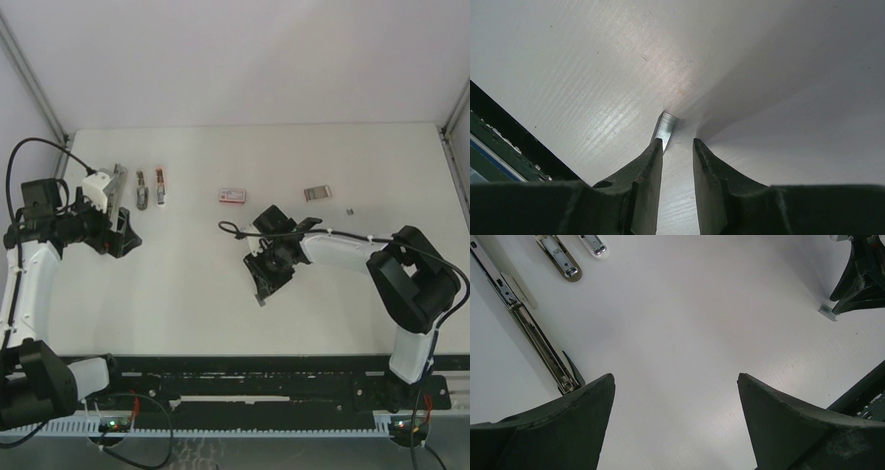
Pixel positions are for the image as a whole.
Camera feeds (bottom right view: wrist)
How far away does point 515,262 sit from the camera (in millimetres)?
297

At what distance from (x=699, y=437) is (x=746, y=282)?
0.256 metres

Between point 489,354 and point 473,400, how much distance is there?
65 mm

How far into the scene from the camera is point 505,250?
0.971 feet

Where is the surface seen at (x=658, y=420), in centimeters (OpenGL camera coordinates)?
(-3.2, -9.8, -31.5)

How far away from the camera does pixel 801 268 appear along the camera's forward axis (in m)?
0.357

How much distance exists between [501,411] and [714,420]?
0.992 ft

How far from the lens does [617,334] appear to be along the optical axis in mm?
312

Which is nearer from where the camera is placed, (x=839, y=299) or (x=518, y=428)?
(x=518, y=428)

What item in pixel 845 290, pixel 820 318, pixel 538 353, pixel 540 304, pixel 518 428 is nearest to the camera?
pixel 518 428

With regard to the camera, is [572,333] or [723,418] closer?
[572,333]

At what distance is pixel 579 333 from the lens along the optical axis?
12.01 inches

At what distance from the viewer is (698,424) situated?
32.3 cm

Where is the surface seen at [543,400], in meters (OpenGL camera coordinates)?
(-0.191, -0.066, -0.295)

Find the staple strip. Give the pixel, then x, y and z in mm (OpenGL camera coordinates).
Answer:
(827, 312), at (255, 72, -360)

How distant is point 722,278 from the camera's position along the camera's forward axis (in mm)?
337

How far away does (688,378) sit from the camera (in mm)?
324

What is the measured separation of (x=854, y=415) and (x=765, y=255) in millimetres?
313

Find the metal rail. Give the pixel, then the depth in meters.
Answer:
[528,326], 0.276 meters
